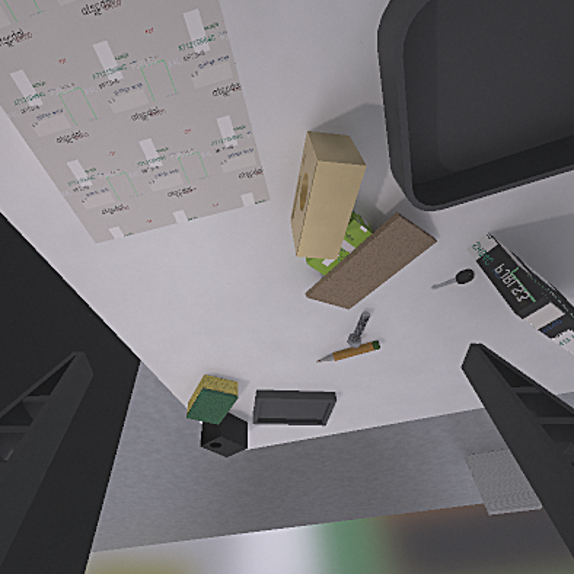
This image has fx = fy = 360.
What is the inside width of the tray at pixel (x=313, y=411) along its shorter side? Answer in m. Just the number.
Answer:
0.076
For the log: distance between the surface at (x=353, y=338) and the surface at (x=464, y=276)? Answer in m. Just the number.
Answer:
0.167
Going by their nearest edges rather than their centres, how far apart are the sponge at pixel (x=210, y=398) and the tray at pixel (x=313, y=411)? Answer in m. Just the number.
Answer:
0.038
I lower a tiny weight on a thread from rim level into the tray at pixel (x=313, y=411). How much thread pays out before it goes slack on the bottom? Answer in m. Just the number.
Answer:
0.009
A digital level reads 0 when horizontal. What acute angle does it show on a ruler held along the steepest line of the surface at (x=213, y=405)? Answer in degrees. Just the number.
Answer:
0
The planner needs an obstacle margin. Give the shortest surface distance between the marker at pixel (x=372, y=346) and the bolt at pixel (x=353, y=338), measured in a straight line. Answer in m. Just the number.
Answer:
0.012
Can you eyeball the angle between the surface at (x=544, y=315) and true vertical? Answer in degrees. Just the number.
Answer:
90
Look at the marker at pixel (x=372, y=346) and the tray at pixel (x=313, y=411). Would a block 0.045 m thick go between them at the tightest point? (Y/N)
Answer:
Y
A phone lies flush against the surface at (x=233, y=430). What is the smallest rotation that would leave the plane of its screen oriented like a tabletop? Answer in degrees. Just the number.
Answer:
90
